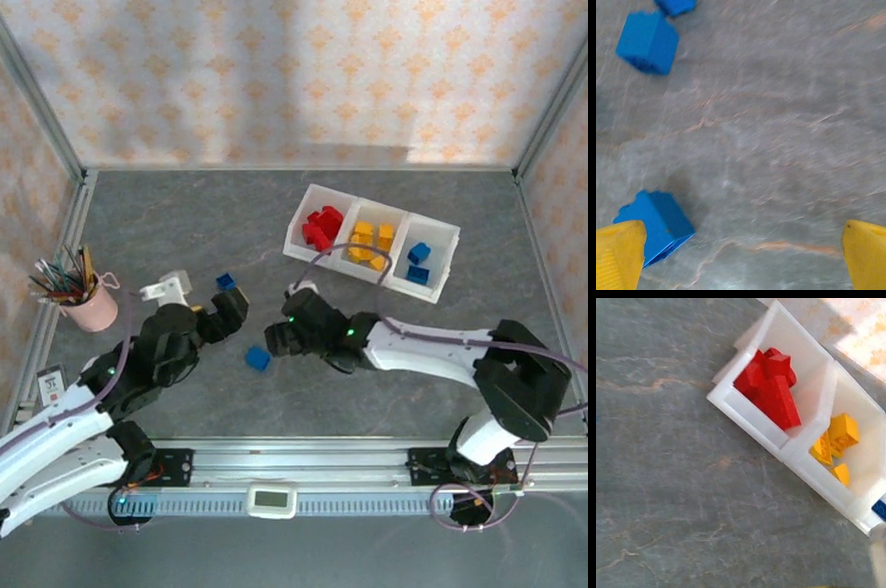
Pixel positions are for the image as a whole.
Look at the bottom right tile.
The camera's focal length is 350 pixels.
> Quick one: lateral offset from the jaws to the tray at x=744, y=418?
Right 1.7 centimeters.
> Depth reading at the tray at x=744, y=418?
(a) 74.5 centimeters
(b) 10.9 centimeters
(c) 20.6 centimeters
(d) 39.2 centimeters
(d)
